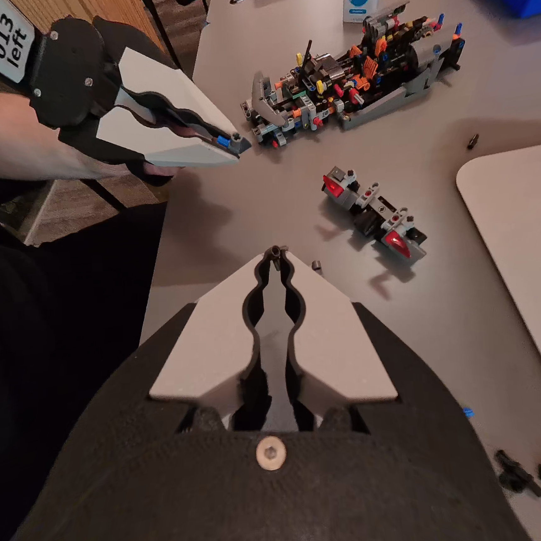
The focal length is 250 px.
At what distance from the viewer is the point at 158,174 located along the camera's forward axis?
0.219 meters

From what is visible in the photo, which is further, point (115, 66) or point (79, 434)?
point (115, 66)

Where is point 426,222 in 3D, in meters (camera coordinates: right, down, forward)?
(0.138, -0.042, 0.222)

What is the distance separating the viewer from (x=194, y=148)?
0.173 metres

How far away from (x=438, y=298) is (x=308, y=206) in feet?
0.466

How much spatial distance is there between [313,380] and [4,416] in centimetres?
26.2

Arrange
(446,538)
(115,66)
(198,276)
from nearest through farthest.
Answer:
(446,538)
(115,66)
(198,276)

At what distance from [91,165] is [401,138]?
33.3 cm

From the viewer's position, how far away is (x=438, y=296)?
19.3 cm

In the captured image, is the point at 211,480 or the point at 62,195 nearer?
the point at 211,480

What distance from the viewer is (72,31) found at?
181mm

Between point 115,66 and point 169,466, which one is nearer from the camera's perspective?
point 169,466

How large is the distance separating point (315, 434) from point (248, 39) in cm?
58.3

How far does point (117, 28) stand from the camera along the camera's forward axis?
7.05 inches

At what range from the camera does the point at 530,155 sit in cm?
22.4

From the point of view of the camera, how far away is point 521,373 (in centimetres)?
16.0

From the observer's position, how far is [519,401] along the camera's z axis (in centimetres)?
15.4

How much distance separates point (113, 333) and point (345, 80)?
0.385 meters

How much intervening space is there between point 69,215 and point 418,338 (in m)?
1.969

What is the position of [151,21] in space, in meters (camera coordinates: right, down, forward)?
(-1.209, -2.538, 2.694)

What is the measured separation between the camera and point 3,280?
0.240 m

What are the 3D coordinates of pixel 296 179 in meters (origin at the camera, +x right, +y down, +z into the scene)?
(0.029, -0.099, 0.280)

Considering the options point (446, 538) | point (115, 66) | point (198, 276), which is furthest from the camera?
point (198, 276)
